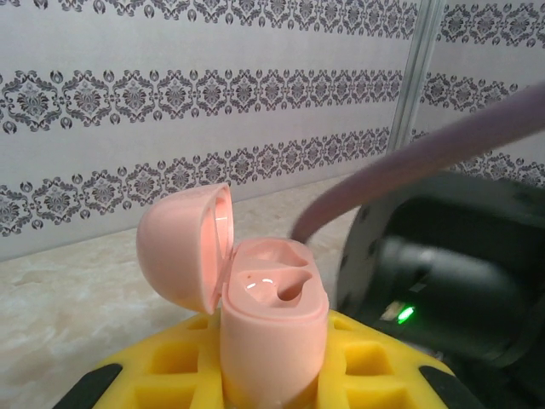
Measured in 3D, the distance from the pale pink charging case located at 272,328 to the spot at 372,143 is 83.2 cm.
From the camera's viewpoint, the farther of the pale pink charging case located at 272,328 and the spot at 249,190 is the spot at 249,190.
Seen from the camera, the spot at 372,143 lies at a depth of 82.5 cm.
The spot at 455,189 and the spot at 40,341 sit about 40.0 cm from each other.
The photo places the spot at 455,189 at a depth of 11.4 cm.
